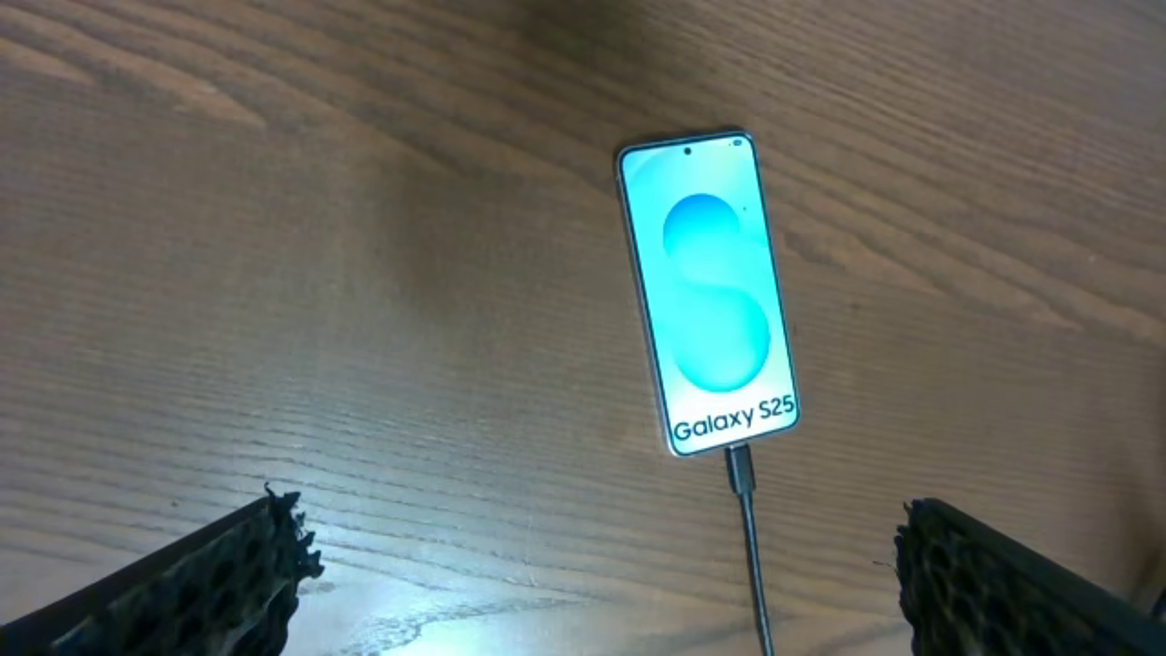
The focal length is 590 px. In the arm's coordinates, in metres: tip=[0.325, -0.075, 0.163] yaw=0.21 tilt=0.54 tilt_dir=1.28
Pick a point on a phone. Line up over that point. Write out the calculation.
Phone: at (689, 179)
Spot straight below the gripper: (478, 408)
Offset right in the picture ≈ 0.095 m
Offset up in the picture ≈ 0.105 m
Picture right, in the arm's axes = (cos(yaw), sin(yaw)) = (cos(0.21), sin(0.21)) = (0.978, 0.208)
Picture up, in the arm's axes = (-sin(yaw), cos(yaw)) = (-0.208, 0.978)
Move = offset right × picture right + offset up × picture up = 0.095 × (0.978, 0.208) + 0.105 × (-0.208, 0.978) = (0.071, 0.122) m
Target = tip + move = (0.325, -0.075) + (0.071, 0.122) = (0.396, 0.047) m
Length of the move = √(0.071² + 0.122²) = 0.141 m
Lined up already (within 0.02 m)? 0.141 ≥ 0.02, so no
